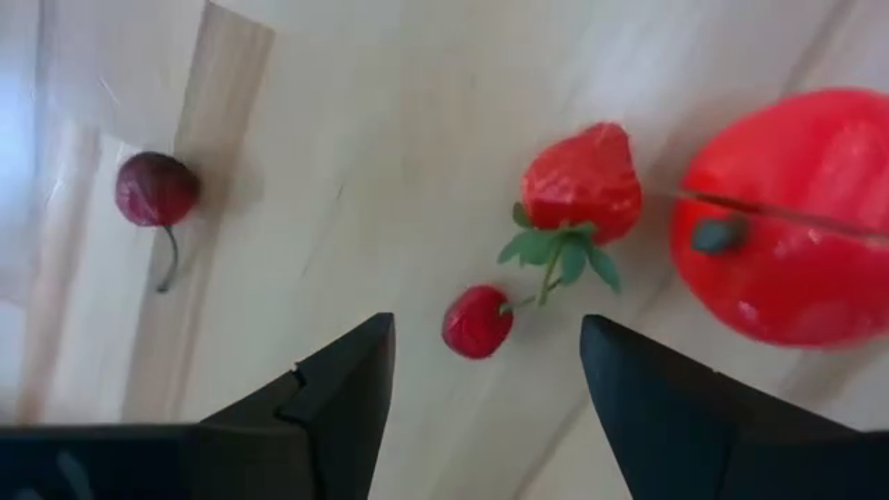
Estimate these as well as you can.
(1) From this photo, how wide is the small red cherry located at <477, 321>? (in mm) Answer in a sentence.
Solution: The breadth of the small red cherry located at <477, 321> is about 21 millimetres.
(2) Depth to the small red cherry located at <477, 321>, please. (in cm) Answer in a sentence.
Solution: From where the picture was taken, the small red cherry located at <477, 321> is about 14.2 centimetres away.
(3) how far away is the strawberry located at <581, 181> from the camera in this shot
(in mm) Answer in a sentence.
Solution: The strawberry located at <581, 181> appears at a camera distance of 112 millimetres.
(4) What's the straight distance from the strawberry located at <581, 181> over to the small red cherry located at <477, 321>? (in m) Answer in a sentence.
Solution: The 3D distance between the strawberry located at <581, 181> and the small red cherry located at <477, 321> comes to 0.055 metres.
